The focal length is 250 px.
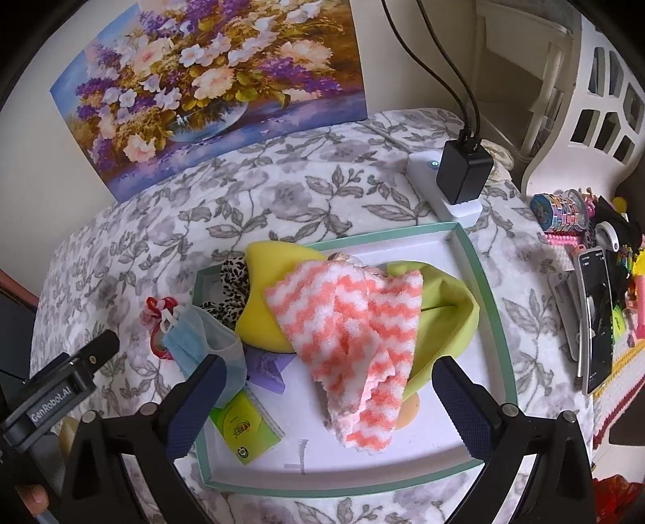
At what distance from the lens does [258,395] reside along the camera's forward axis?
21.7 cm

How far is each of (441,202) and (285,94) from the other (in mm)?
309

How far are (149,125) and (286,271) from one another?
429 mm

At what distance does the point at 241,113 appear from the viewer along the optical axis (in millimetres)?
337

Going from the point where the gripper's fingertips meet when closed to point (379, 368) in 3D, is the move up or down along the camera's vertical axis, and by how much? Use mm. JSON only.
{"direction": "down", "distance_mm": 24}

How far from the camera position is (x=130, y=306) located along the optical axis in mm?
290

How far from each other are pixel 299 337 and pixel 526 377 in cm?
23.2

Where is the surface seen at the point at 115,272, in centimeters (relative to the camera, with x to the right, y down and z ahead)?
(-38.1, -2.0, 32.6)

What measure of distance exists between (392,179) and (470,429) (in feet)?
1.007

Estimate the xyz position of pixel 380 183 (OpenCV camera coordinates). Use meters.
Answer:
(0.071, -0.133, 0.303)

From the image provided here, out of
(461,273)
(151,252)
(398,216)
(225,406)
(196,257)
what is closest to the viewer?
(225,406)

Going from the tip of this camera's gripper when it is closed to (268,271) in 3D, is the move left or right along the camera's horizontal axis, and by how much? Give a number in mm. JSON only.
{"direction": "left", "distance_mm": 50}

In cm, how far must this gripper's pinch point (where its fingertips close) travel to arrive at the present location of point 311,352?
3.6

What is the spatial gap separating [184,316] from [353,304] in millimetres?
145

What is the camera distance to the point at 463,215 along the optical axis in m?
0.237

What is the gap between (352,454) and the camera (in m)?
0.183

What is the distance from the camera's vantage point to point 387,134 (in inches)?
13.82

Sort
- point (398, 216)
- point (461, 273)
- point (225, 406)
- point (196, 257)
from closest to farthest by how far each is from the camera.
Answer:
point (225, 406)
point (461, 273)
point (398, 216)
point (196, 257)

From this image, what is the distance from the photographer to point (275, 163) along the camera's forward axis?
1.136 feet

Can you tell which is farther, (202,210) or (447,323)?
(202,210)

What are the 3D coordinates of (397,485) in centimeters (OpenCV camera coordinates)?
(5.8, 16.5, 14.7)

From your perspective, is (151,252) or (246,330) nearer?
(246,330)

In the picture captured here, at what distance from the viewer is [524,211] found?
25.7 cm

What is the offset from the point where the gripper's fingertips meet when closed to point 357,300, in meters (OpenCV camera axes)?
(0.021, -0.024, 0.049)

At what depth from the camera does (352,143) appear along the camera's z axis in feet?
1.141

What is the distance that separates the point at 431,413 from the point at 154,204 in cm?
54.7

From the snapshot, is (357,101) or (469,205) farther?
(357,101)
